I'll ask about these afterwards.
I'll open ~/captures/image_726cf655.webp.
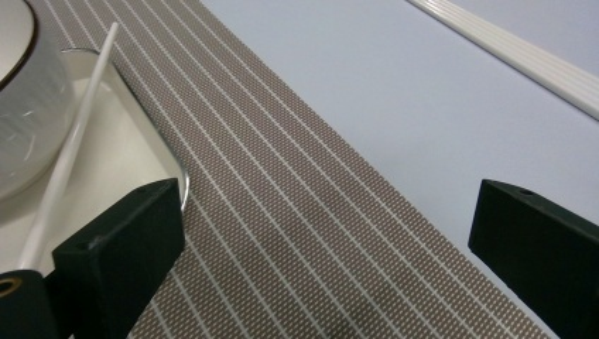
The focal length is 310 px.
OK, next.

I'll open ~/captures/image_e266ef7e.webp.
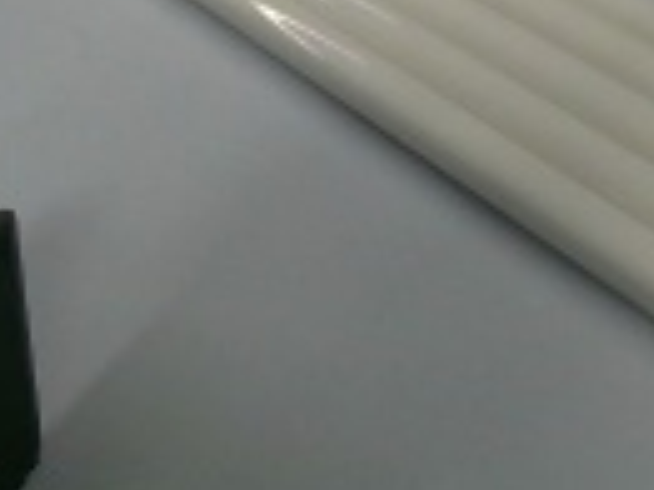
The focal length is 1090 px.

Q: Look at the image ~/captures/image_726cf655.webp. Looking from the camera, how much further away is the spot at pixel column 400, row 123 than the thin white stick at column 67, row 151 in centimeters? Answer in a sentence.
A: The depth of the spot at pixel column 400, row 123 exceeds that of the thin white stick at column 67, row 151 by 5.0 centimeters.
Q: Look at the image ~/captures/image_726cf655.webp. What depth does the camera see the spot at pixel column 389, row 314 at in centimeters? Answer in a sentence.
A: The spot at pixel column 389, row 314 has a depth from the camera of 13.3 centimeters.
